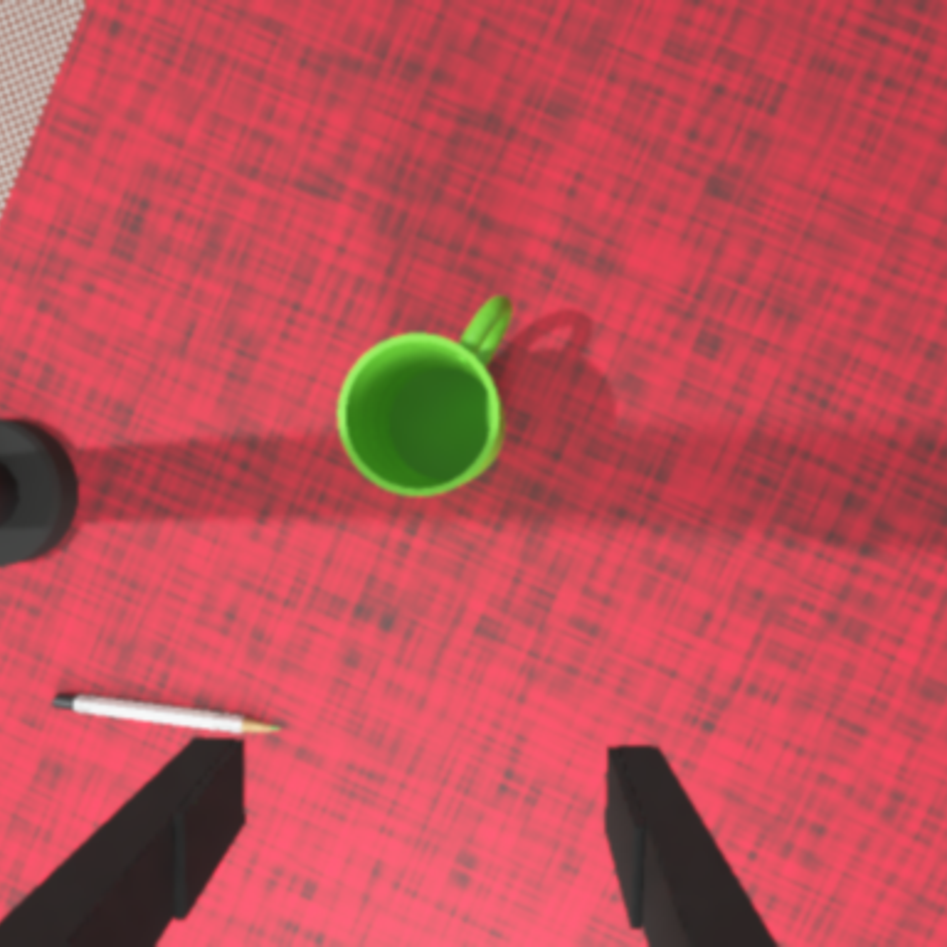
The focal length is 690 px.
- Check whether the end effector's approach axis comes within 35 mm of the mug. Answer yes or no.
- no
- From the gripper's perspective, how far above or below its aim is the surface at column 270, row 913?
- down: 247 mm
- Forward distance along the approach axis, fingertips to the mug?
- 303 mm
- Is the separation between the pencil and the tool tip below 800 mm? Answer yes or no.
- yes
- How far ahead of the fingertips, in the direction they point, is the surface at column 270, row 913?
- 298 mm
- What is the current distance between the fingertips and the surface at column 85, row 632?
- 400 mm
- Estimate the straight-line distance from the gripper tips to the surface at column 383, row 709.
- 327 mm
